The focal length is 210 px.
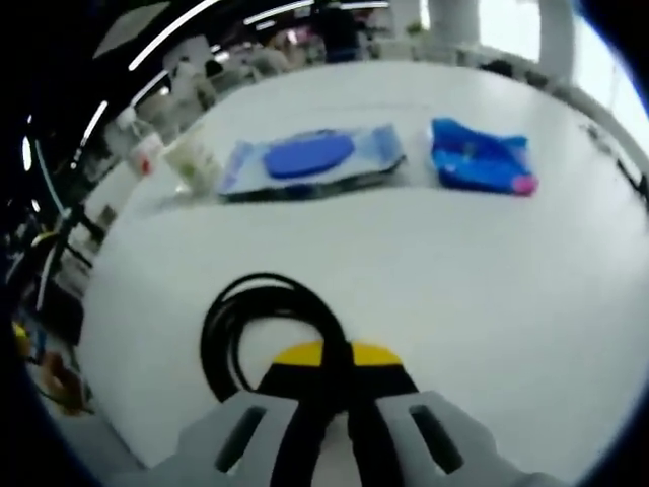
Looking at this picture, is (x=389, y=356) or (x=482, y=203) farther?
(x=482, y=203)

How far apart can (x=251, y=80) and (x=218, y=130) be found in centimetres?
257.8

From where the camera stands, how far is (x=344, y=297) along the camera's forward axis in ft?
0.465

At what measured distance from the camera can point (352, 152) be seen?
21.7 cm

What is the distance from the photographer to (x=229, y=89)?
1.871 metres

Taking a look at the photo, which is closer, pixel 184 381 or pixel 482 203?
pixel 184 381

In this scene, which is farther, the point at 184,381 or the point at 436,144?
the point at 436,144

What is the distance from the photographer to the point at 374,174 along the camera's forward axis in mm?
184

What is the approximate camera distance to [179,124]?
75.97 inches

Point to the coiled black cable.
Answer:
[259,330]

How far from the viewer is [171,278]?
0.602ft

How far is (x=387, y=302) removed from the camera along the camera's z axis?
0.440 feet

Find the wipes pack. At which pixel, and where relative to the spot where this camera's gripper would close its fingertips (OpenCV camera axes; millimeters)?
[309, 159], offset (-37, -148, 87)

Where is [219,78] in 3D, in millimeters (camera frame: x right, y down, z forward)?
(-1359, -2007, 1697)

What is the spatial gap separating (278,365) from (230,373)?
7.4 centimetres

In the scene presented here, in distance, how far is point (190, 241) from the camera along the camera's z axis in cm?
20.6

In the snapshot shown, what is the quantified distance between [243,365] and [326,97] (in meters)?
0.464

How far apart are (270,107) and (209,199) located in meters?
0.315

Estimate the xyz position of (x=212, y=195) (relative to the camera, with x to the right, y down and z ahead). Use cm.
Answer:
(-15.9, -6.8, 24.5)
